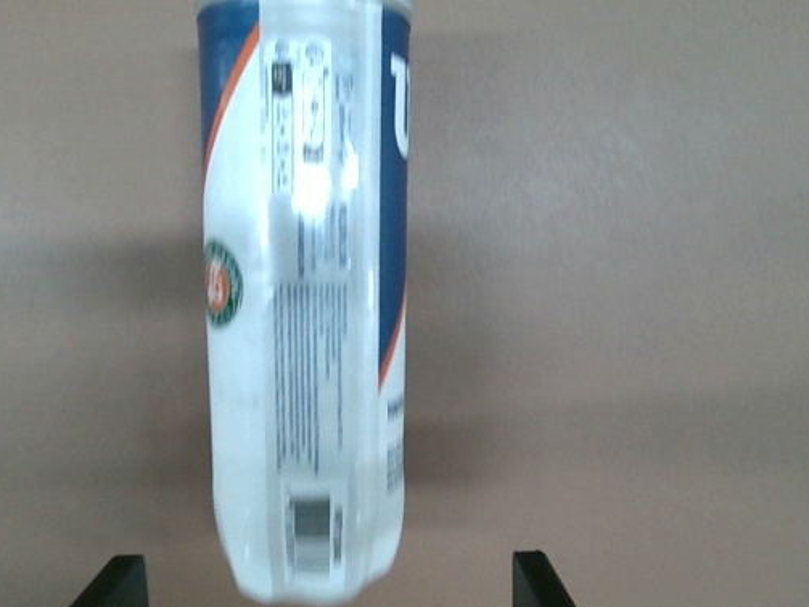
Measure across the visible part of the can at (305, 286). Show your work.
Real size ≈ 6.6 cm
Endpoints: (206, 286), (406, 286)
Apparent size = 406 - 206 = 200 px
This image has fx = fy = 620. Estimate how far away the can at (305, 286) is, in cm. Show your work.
Distance from the camera = focal length × real size / apparent size = 620 × 6.6 / 200 = 20.5 cm
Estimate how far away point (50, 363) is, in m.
0.285
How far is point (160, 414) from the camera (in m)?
0.287
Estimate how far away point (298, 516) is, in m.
0.210
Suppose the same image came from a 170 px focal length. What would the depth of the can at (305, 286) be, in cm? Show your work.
Distance from the camera = focal length × real size / apparent size = 170 × 6.6 / 200 = 5.6 cm
